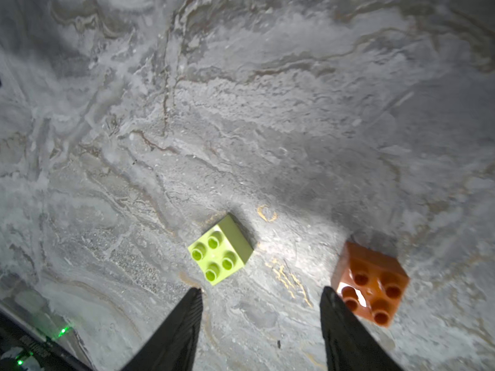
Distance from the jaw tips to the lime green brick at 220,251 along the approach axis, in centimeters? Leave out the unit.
4.0
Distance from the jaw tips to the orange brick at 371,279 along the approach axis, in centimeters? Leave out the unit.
1.5
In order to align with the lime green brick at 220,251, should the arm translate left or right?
left
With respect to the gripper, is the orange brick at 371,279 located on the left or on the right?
right
